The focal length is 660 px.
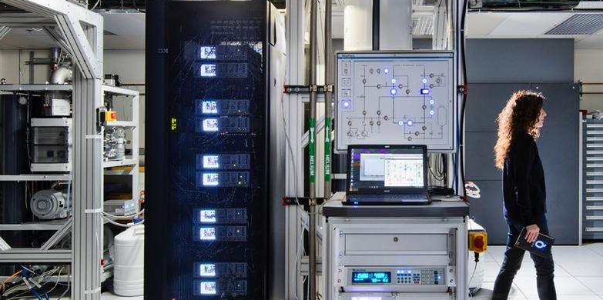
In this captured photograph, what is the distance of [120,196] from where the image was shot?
22.3ft

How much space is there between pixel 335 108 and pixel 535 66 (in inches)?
224

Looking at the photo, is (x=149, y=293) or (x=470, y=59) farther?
(x=470, y=59)

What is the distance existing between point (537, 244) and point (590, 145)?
463 centimetres

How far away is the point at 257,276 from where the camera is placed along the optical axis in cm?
315

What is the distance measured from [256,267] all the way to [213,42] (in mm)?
1076

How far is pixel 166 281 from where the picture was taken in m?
3.20

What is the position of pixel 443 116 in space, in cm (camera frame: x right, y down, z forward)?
(64, -15, 291)

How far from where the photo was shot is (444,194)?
2.84 metres

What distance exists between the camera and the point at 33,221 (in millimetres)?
5639

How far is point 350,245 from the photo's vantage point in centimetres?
243

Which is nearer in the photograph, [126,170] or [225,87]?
[225,87]

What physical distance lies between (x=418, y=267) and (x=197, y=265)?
48.4 inches

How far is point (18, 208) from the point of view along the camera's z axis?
18.2 feet

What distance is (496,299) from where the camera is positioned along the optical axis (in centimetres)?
384

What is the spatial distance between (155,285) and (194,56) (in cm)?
109

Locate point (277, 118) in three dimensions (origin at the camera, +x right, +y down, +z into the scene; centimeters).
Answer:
(-11, -15, 338)

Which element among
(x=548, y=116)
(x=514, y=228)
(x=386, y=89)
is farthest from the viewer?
(x=548, y=116)

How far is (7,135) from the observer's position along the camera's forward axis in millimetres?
5379

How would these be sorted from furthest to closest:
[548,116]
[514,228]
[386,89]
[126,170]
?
[548,116]
[126,170]
[514,228]
[386,89]

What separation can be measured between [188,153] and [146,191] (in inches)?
10.6

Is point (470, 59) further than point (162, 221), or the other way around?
point (470, 59)

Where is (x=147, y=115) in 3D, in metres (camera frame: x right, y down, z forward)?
(-0.71, -0.16, 3.23)
